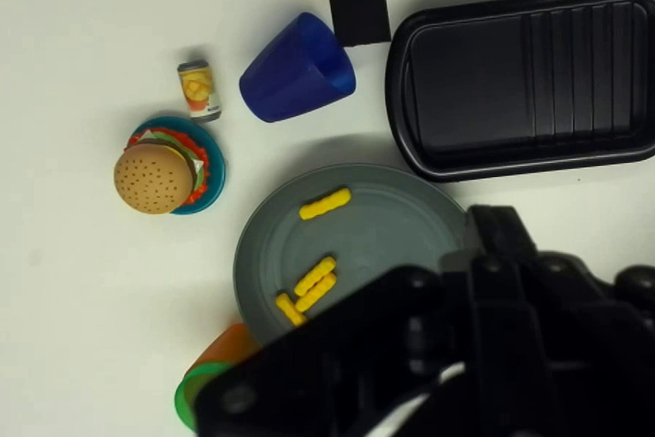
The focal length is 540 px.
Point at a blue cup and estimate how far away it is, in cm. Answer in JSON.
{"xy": [297, 77], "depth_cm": 43.2}
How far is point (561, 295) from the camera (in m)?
0.115
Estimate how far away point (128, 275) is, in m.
0.578
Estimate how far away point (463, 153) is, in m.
0.516
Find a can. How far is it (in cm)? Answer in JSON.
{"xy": [196, 77], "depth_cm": 48.4}
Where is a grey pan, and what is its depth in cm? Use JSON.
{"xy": [396, 228], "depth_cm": 54.0}
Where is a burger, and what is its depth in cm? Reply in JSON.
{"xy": [163, 165], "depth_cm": 47.0}
